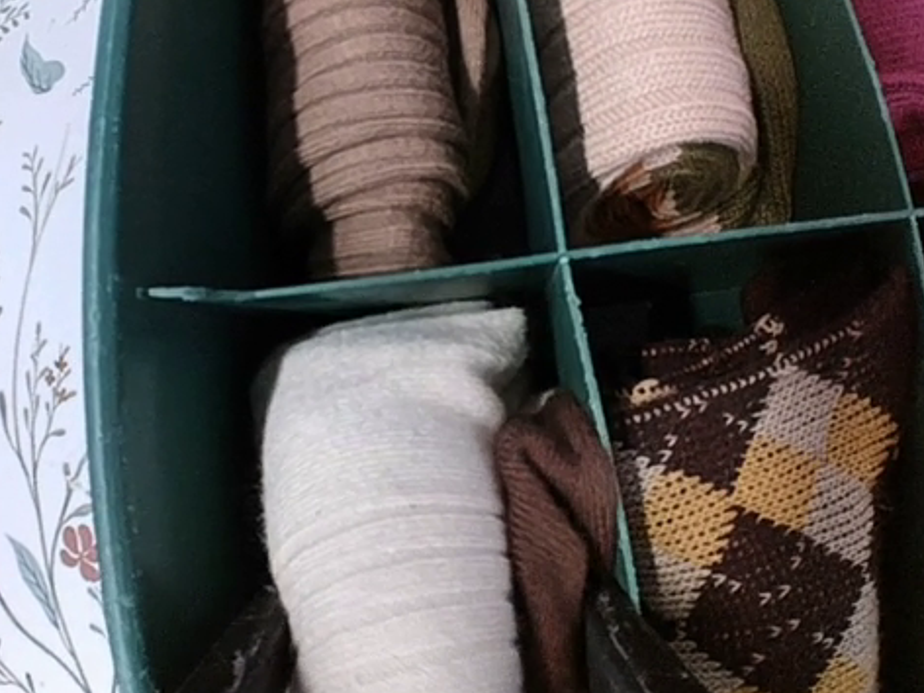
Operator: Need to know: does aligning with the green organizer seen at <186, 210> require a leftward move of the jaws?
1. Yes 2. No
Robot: 1. Yes
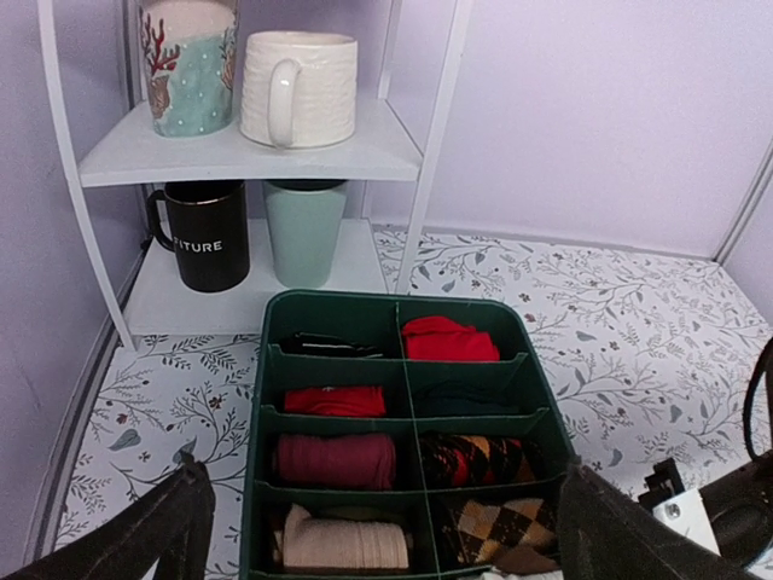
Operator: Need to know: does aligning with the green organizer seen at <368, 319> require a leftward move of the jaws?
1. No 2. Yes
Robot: 2. Yes
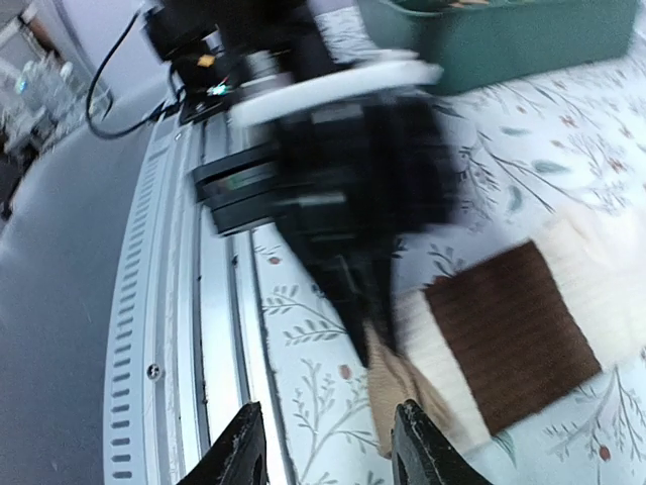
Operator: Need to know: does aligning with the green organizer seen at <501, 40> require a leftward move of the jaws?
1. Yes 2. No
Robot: 2. No
